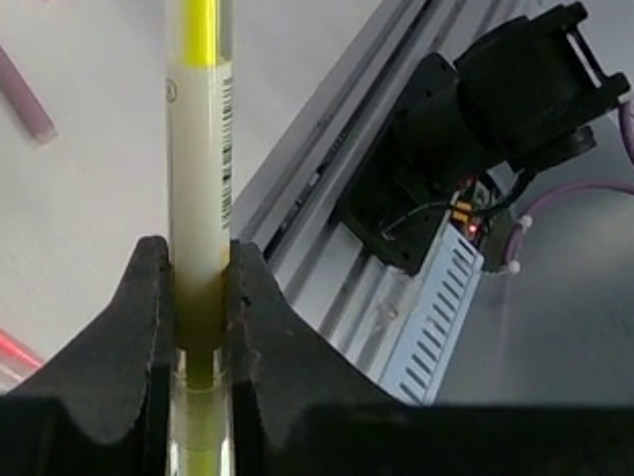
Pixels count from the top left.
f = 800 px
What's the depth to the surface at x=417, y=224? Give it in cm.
53.7 cm

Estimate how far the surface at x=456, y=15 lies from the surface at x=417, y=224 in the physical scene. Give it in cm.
24.2 cm

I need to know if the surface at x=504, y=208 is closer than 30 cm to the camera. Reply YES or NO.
NO

